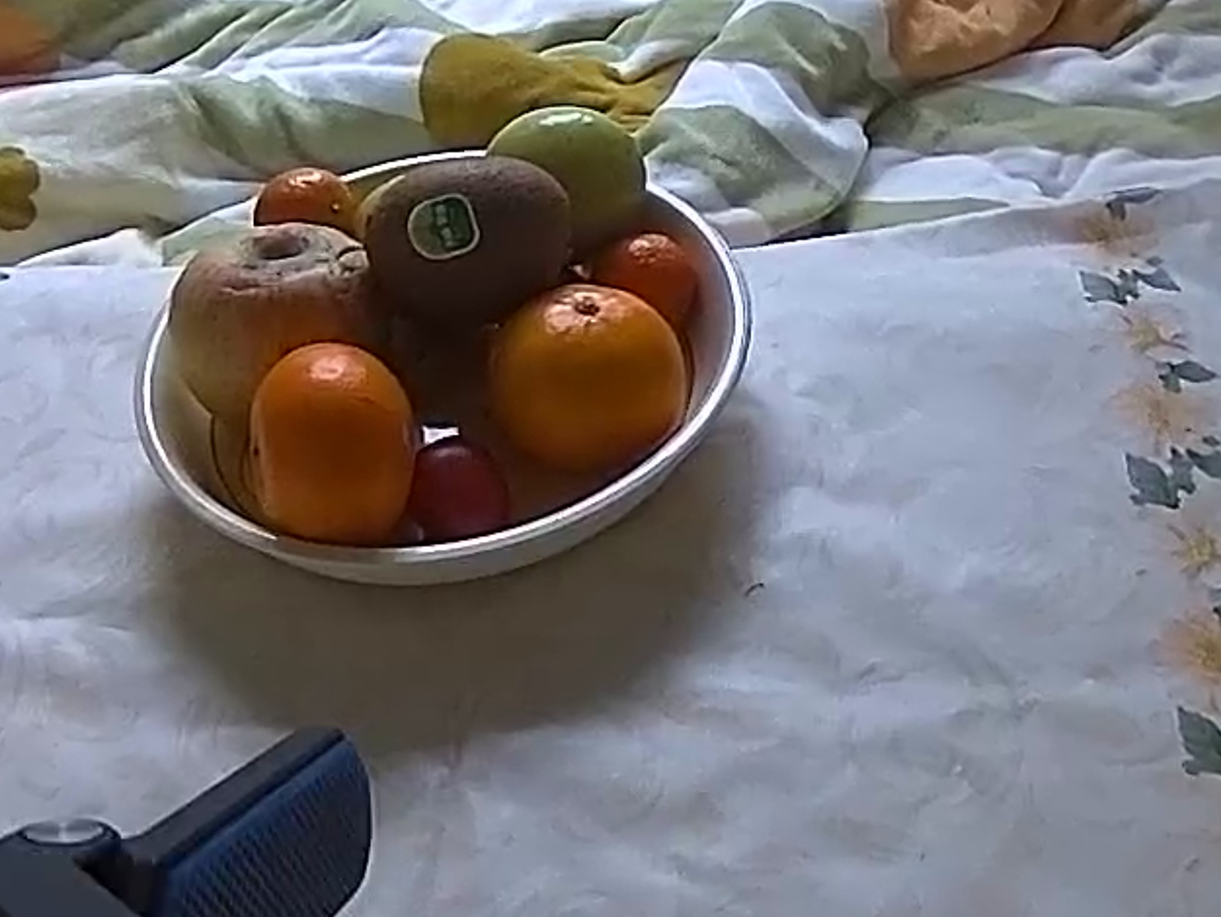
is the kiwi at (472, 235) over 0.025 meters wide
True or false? True.
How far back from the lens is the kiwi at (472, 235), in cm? The depth is 41.2 centimeters.
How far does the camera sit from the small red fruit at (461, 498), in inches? Close to 15.6 inches.
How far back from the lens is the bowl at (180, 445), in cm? Around 41.3 centimeters.
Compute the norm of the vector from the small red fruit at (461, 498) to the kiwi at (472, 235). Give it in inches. About 3.0 inches apart.
